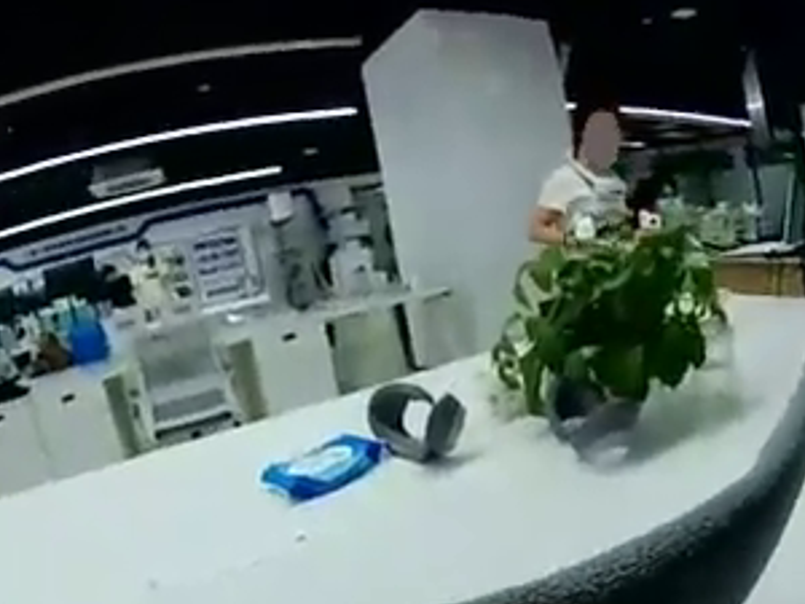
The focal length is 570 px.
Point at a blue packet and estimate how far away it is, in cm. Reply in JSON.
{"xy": [320, 471], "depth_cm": 83.8}
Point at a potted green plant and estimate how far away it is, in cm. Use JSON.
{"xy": [613, 315], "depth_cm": 78.2}
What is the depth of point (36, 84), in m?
2.972
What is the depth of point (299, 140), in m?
5.626
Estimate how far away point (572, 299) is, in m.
0.838
